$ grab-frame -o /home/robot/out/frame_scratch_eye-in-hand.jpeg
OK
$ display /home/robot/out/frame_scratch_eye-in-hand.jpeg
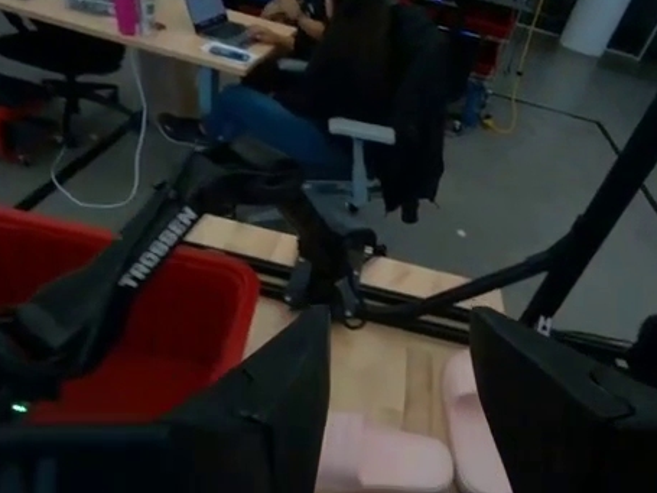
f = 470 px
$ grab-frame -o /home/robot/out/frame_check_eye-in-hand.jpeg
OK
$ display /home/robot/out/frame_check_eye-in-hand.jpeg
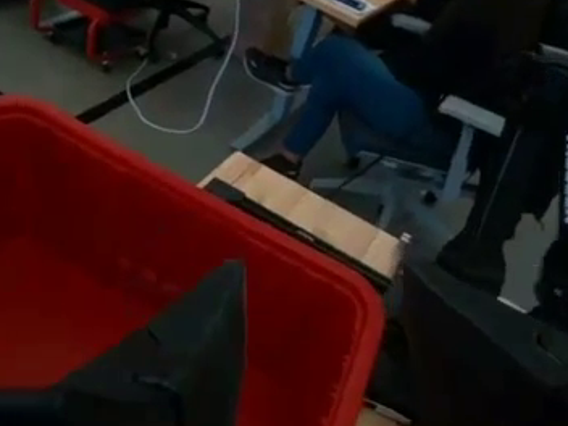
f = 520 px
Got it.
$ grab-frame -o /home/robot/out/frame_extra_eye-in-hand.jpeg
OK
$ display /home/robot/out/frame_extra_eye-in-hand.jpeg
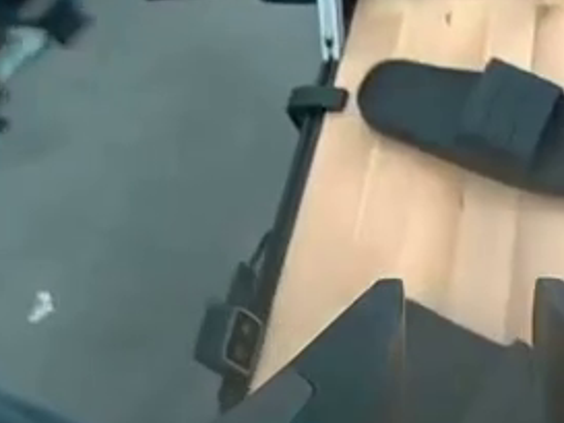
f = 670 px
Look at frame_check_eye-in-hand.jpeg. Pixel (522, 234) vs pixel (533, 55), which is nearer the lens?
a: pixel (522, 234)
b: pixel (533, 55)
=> b
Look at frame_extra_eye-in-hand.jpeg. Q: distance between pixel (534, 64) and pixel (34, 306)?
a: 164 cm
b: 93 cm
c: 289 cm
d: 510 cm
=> a
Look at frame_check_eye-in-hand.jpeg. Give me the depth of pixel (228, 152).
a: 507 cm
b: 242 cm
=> b
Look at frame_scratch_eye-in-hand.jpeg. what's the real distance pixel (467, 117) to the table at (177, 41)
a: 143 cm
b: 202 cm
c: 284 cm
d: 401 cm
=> c
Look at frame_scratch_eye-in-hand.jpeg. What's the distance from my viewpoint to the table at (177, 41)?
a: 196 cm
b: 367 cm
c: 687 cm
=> a
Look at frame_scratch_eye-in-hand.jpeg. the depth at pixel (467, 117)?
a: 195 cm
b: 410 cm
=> b
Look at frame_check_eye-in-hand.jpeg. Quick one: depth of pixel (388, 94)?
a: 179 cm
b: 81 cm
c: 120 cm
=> a
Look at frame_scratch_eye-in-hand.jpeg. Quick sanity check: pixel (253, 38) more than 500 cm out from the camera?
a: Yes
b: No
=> b
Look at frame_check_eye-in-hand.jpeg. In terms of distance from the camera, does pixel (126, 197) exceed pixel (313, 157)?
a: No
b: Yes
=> a
